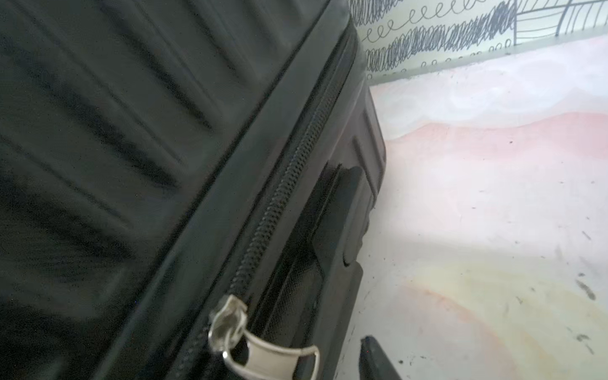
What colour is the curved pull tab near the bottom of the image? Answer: The curved pull tab is silver.
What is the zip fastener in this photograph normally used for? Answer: A zip fastener is normally used to open and close an item such as a bag or case.
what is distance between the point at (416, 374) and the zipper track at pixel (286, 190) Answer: 12 centimeters
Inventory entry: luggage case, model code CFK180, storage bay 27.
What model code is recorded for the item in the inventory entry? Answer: The recorded model code is CFK180.
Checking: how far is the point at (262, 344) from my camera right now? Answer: 8 centimeters
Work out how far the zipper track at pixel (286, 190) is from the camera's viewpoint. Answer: 11 centimeters
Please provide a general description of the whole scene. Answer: The photograph is a close view of what appears to be a black, ribbed suitcase with a zip running along its edge. It rests beside a pale surface with pink and yellow tints and scattered dark specks. A light backdrop with dark, hand-drawn style lines is visible at the top right.
